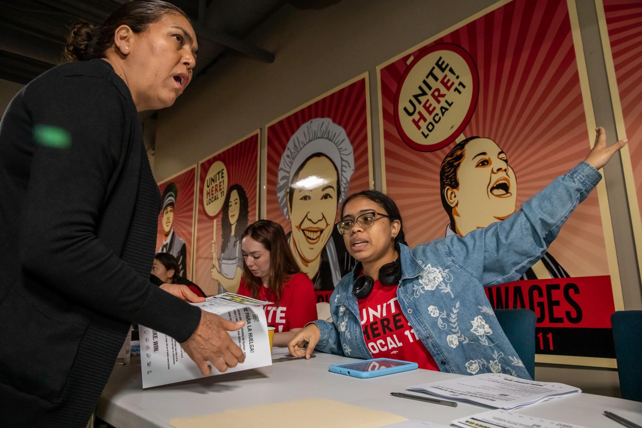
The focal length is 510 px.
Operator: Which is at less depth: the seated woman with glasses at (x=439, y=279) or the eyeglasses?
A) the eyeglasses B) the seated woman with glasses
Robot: B) the seated woman with glasses
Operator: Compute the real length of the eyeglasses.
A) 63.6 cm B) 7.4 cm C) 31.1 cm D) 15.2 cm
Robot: D) 15.2 cm
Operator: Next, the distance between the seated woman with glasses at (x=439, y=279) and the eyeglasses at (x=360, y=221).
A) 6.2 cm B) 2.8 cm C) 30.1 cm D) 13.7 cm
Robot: C) 30.1 cm
